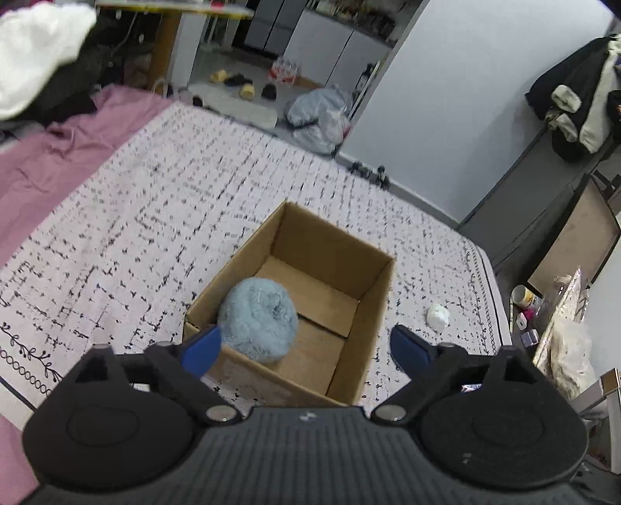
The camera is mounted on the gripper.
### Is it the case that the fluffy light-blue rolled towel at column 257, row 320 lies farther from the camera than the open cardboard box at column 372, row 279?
no

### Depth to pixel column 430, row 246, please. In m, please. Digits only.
0.608

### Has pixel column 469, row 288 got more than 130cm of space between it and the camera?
no

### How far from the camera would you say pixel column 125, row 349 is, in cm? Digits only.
25.3

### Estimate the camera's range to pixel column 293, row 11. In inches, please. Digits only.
84.6

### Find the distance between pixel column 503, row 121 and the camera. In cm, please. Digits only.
115.7

